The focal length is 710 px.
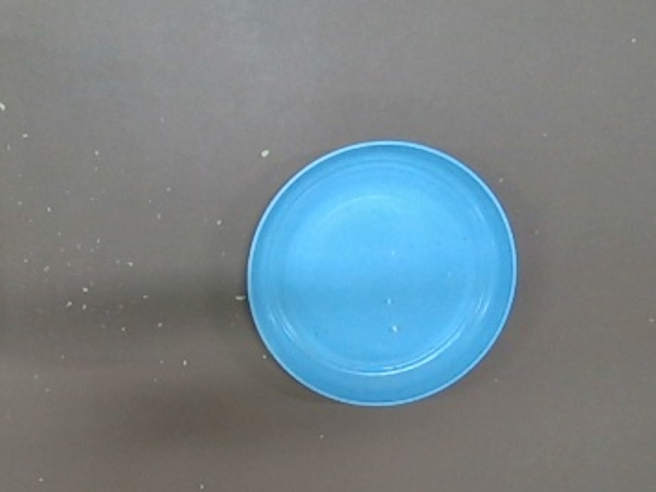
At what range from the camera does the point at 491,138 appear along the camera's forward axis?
551mm

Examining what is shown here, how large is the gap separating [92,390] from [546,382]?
362 mm

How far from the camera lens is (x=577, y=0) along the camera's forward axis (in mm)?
544

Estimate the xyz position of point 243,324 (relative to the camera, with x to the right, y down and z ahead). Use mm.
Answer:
(-66, 61, 549)

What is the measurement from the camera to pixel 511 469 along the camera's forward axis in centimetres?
59.2

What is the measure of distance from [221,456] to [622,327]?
0.333 m

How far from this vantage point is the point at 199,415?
1.823 feet

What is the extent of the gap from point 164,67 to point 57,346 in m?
0.228

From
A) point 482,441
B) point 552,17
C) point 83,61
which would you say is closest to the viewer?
point 83,61

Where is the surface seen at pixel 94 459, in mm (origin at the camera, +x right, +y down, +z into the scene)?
(-190, 174, 551)

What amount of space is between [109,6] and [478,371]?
0.392m

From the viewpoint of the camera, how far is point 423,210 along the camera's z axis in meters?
0.546

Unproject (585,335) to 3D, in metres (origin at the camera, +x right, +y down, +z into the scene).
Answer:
(0.200, 0.071, 0.582)

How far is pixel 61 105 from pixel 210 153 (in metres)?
0.114

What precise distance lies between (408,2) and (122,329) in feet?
1.052

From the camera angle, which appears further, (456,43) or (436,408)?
(436,408)

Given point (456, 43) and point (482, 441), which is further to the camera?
point (482, 441)

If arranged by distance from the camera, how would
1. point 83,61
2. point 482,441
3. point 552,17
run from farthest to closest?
point 482,441 > point 552,17 > point 83,61

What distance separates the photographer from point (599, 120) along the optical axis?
1.832 feet

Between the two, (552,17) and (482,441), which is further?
(482,441)

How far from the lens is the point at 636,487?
606 millimetres

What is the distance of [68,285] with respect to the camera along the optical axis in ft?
1.736

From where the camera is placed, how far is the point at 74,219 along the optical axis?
1.716ft
